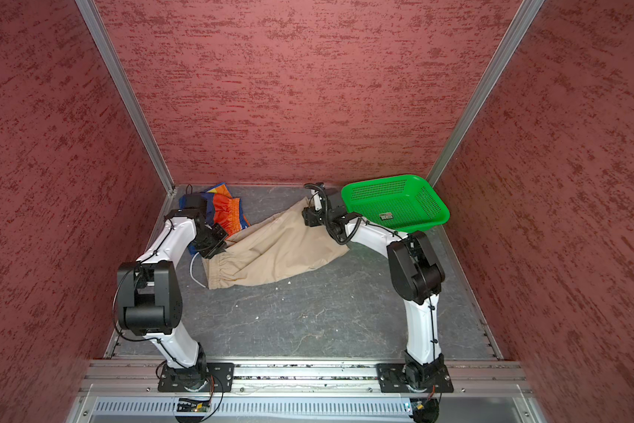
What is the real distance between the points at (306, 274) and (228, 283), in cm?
27.5
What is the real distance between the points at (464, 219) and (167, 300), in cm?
105.6
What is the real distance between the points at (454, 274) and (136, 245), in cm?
117.5
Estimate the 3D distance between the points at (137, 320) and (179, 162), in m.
0.840
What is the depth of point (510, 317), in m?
0.814
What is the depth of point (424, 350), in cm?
62.8
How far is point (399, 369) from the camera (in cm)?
76.3
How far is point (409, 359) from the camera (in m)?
0.684
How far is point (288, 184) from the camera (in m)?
1.270
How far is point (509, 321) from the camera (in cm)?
81.9
